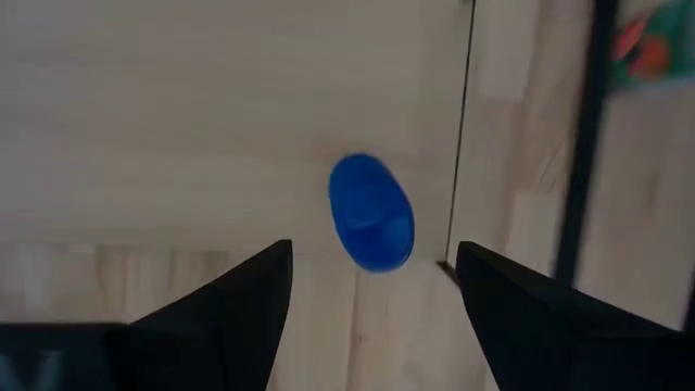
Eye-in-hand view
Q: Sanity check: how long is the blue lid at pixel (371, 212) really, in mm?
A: Approximately 65 millimetres.
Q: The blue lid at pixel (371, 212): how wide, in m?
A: 0.041 metres
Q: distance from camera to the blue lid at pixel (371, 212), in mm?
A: Maybe 176 millimetres.
